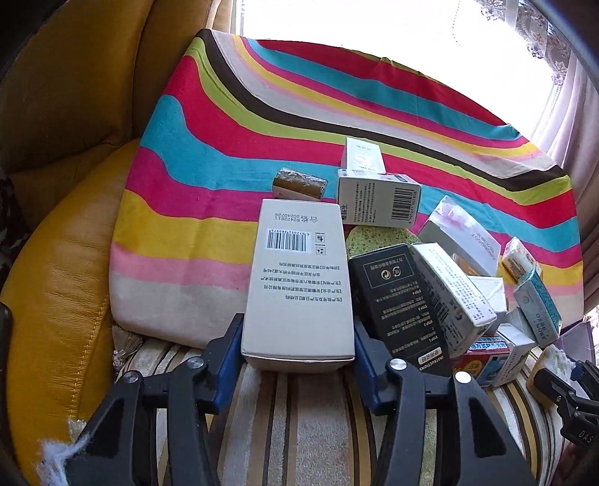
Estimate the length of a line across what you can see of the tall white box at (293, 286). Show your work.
True span ≈ 4.7 cm
Edge pixels: (249, 283), (349, 290)
Span in pixels = √((349 − 249)² + (290 − 283)²) = 100 px
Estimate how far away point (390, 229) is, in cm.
18.5
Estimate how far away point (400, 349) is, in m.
0.097
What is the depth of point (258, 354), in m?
0.088
